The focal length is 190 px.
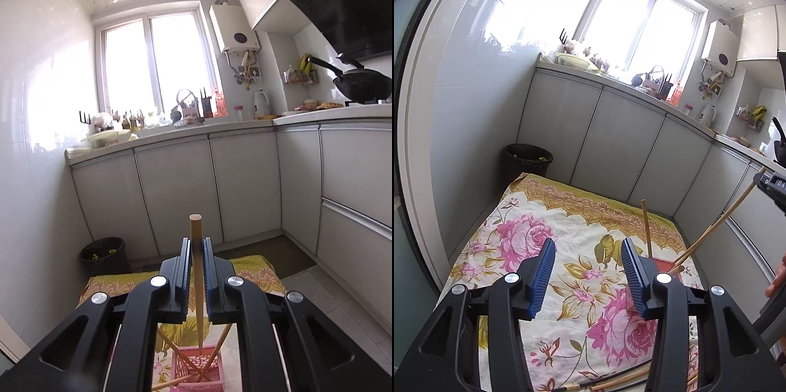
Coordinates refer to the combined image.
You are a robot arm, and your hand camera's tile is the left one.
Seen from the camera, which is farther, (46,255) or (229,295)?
(46,255)

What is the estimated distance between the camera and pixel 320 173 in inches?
27.88

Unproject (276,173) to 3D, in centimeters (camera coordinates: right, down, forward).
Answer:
(48.3, -13.5, 107.7)

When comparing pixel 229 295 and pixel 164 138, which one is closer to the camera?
pixel 229 295

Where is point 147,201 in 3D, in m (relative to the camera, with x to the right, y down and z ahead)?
(-0.267, 0.029, 1.028)

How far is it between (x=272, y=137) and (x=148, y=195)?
78.2 centimetres

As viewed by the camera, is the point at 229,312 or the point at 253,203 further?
the point at 253,203

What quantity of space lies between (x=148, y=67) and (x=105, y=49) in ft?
1.788

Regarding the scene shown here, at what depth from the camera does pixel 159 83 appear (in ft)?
4.848

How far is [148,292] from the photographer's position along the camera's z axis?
2.82 inches

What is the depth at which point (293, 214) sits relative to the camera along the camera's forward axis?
1.003 meters

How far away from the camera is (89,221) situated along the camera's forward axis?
3.333ft

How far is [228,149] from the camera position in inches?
39.78

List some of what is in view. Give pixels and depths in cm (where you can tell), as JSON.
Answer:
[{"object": "floral cloth", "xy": [107, 282], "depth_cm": 55.6}, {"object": "wok", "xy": [361, 82]}, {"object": "wooden chopstick", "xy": [197, 287]}, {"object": "pink basket", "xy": [200, 369]}]

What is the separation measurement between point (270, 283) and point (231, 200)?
66.2 cm

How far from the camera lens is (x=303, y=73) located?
3.397ft

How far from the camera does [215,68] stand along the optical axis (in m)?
1.397

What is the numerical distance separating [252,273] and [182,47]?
1875mm
